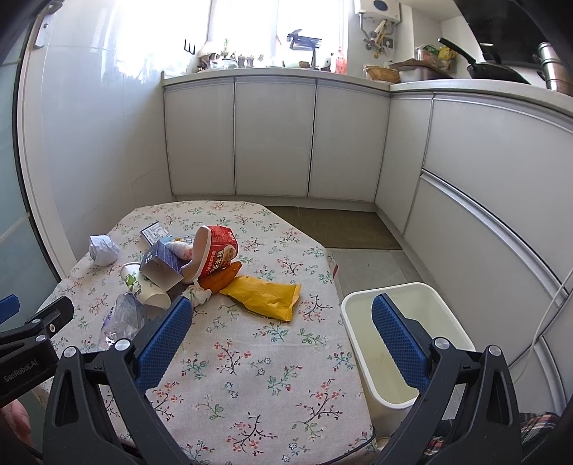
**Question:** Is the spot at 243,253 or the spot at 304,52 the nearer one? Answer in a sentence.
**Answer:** Comparing how far the spot at 243,253 and the spot at 304,52 are from the camera, the nearer is the spot at 243,253.

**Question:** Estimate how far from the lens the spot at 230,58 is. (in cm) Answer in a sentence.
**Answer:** The distance from the camera to the spot at 230,58 is 121.4 centimetres.

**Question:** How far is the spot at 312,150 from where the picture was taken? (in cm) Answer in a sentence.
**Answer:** The image puts the spot at 312,150 at a depth of 107.3 centimetres.

